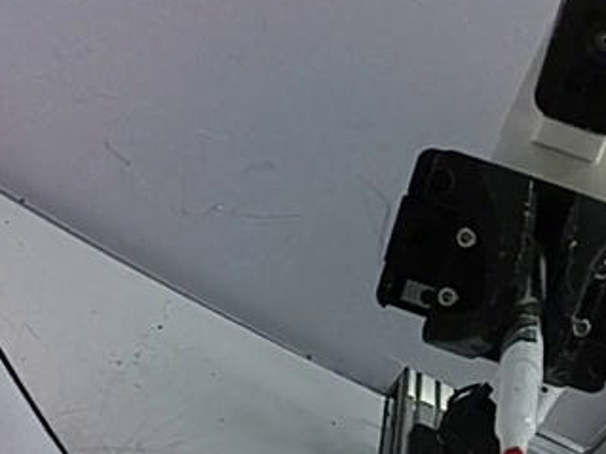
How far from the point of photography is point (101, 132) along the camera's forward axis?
0.762 m

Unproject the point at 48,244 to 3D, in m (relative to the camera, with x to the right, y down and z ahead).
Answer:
(-0.309, 0.017, 0.745)

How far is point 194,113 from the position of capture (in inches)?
28.82

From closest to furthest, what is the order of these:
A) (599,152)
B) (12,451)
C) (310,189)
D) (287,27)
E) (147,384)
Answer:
1. (599,152)
2. (12,451)
3. (147,384)
4. (287,27)
5. (310,189)

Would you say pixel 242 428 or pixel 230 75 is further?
pixel 230 75

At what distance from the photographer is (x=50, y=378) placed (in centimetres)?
58.2

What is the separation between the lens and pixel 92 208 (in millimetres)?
799

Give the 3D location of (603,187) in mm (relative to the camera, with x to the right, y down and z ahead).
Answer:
(109, -16, 218)

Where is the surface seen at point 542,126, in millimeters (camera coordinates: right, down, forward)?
(81, -36, 210)

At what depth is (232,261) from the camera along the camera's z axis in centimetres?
78.5

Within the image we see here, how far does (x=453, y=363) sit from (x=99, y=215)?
490 mm

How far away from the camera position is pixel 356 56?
0.673 m

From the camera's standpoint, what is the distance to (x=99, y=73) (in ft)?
2.415

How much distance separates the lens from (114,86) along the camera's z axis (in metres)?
0.738

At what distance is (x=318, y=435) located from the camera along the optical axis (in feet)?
2.234

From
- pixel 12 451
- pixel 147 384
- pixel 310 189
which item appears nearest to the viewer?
pixel 12 451

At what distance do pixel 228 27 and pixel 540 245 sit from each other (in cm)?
57.5

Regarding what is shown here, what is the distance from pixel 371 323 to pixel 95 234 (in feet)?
1.204

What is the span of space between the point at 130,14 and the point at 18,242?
291 millimetres

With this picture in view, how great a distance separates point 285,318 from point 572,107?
0.625 metres

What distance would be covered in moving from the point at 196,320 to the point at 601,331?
592 mm

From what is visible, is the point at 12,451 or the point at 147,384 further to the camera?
the point at 147,384

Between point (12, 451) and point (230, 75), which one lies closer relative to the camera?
point (12, 451)
